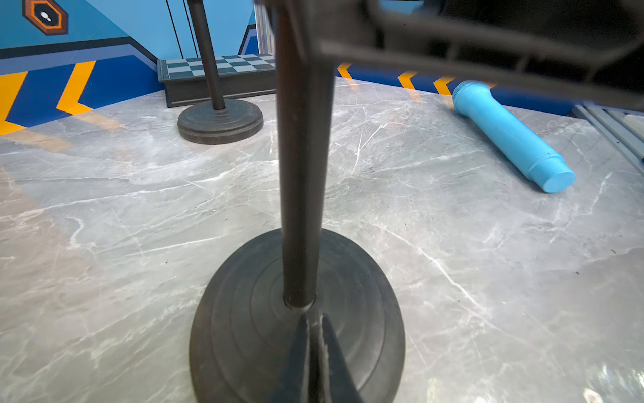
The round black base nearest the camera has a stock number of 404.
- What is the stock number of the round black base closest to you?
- The stock number of the nearest round black base is 404.
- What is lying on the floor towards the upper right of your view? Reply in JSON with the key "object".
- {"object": "light blue cylinder with wider ends"}
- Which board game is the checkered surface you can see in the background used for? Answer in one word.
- Chess
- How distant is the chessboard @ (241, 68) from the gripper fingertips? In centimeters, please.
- 43.9 cm
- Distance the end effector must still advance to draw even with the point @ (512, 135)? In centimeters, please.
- 20.5 cm
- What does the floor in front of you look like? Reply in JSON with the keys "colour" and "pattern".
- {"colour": "grey", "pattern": "marbled with white veins"}
